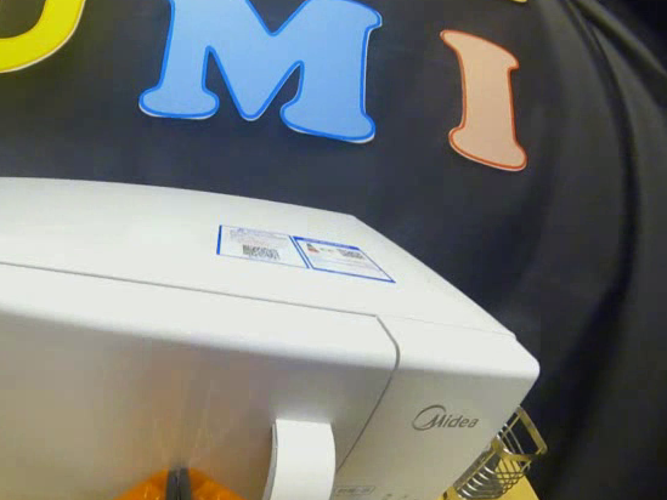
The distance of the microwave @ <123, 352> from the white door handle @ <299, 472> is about 6.7 cm.
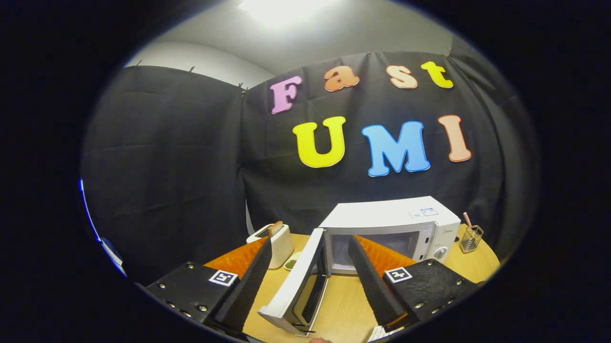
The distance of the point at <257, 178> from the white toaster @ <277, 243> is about 61.1 cm.
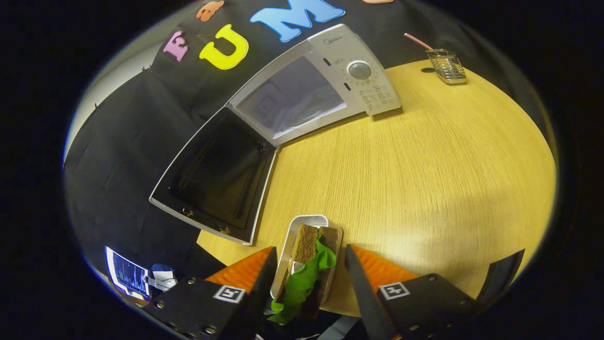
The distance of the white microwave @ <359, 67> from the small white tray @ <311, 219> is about 30.6 cm.
